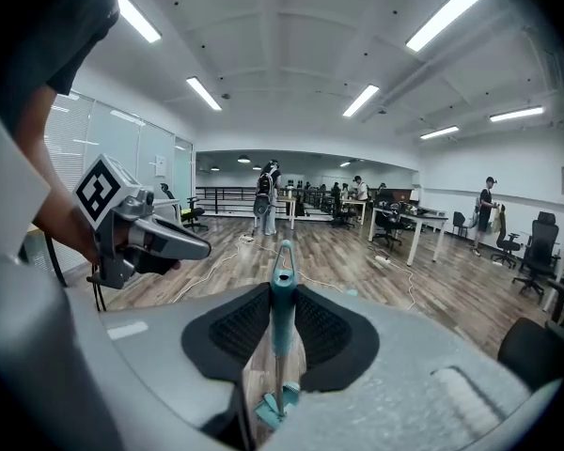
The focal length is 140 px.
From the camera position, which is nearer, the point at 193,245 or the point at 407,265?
the point at 193,245

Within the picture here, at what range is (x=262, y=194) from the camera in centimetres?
271.4

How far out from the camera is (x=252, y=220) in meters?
4.077

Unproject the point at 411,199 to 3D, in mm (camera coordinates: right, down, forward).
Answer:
(2240, -422, 1930)

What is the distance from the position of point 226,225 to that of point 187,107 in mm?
3538

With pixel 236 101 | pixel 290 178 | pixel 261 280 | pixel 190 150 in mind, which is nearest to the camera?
pixel 261 280

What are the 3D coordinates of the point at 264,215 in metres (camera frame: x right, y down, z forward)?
(-0.351, -0.198, 2.836)

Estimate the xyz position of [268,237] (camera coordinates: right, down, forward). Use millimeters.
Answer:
(-269, 233, 2789)

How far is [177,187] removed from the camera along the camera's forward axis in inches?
129.03

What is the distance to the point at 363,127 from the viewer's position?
3.546 meters

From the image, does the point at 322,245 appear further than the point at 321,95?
No

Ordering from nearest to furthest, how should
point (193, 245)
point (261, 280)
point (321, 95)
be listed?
point (193, 245) → point (261, 280) → point (321, 95)

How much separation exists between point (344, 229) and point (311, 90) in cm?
367.6

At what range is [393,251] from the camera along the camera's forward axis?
7.034ft

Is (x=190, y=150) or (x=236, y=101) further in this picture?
(x=190, y=150)

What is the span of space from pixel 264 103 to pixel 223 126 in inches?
55.18

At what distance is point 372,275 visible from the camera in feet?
4.995

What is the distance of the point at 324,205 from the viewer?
4899mm

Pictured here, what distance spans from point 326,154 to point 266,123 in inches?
79.14

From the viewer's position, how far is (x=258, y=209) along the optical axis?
2776 millimetres

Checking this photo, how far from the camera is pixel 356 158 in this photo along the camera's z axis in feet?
12.659

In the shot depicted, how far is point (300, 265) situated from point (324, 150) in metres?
3.543

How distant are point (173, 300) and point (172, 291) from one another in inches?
5.40
